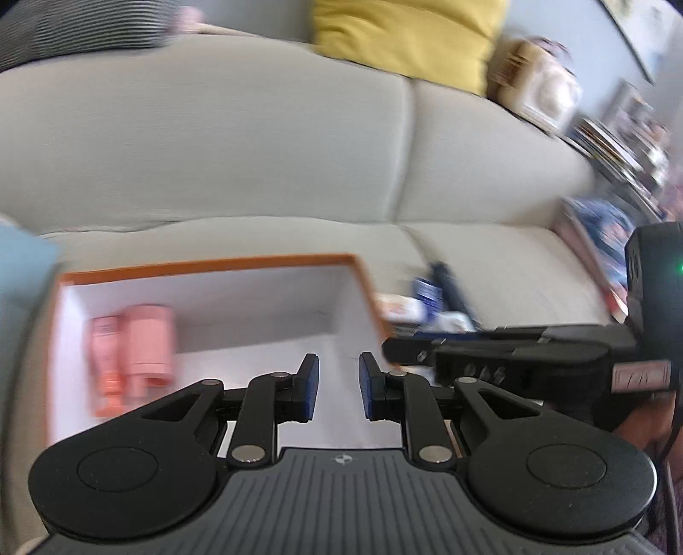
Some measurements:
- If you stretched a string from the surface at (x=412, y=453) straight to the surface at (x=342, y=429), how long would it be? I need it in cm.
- approx. 26.6 cm
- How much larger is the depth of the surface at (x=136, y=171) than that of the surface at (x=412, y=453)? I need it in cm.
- approx. 31.8 cm
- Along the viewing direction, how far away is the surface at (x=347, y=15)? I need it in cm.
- approx. 40.8 cm
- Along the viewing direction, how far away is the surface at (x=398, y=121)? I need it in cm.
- approx. 50.3 cm
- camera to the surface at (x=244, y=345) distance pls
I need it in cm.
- approx. 32.5 cm
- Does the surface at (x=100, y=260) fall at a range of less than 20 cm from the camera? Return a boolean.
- false
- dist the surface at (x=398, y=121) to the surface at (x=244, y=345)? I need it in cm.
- approx. 44.4 cm
